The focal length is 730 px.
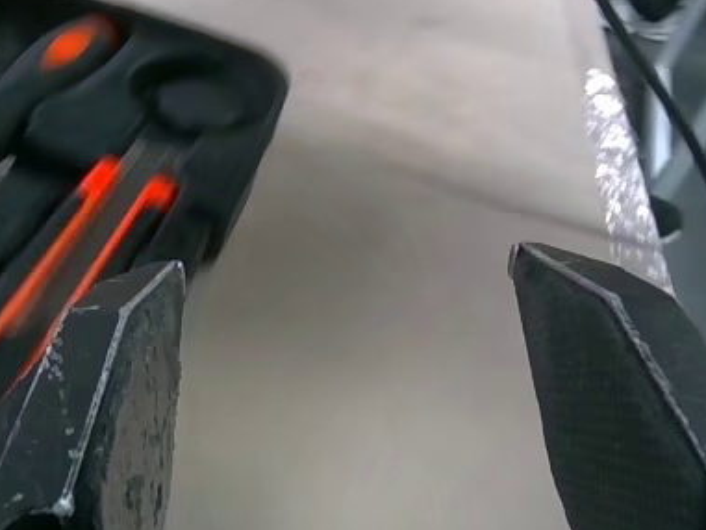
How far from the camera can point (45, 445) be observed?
0.196 ft

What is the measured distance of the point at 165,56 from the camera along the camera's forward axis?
0.848 feet

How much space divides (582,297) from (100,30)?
229 mm

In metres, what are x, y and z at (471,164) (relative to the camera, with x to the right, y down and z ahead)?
(0.047, -0.041, 0.300)

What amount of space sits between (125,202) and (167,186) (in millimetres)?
15

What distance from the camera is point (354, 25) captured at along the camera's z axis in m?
0.361

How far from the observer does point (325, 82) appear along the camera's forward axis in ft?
1.035

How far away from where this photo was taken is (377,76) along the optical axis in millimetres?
331

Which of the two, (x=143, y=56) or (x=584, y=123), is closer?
(x=143, y=56)

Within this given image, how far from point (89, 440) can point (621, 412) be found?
49 millimetres

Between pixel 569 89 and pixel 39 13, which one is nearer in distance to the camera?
pixel 39 13

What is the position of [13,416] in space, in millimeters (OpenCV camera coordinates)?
(-30, 13, 62)

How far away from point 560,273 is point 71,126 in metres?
0.180

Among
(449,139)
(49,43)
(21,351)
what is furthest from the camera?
(449,139)

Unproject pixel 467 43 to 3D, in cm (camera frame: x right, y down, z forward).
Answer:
(5.8, -11.3, 37.6)

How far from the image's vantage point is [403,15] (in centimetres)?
38.2

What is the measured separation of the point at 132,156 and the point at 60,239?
4.3 centimetres

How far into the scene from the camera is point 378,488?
182mm

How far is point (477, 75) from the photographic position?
35.5cm

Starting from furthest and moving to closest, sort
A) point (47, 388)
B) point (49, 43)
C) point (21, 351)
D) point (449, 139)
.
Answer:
point (449, 139), point (49, 43), point (21, 351), point (47, 388)

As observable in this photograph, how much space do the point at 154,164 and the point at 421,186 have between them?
106 millimetres

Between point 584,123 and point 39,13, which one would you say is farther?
point 584,123

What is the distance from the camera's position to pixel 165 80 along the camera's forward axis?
258mm
